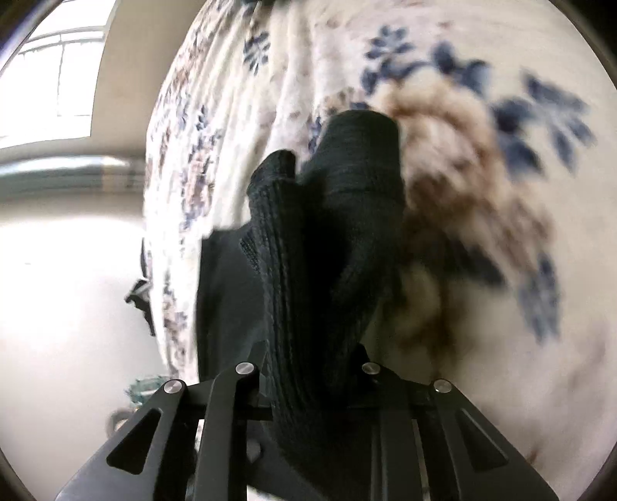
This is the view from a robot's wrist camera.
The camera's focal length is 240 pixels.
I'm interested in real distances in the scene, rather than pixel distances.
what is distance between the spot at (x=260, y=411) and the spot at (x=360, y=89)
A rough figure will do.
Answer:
That's roughly 205 mm.
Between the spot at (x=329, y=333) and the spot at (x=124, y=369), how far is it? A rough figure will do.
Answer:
About 2090 mm, straight-line.
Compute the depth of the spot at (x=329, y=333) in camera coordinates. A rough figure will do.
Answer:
It's 73 mm away.
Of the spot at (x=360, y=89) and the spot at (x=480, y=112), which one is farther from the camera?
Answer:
The spot at (x=360, y=89) sits farther back.
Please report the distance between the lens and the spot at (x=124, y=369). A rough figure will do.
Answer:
The depth is 1310 mm.
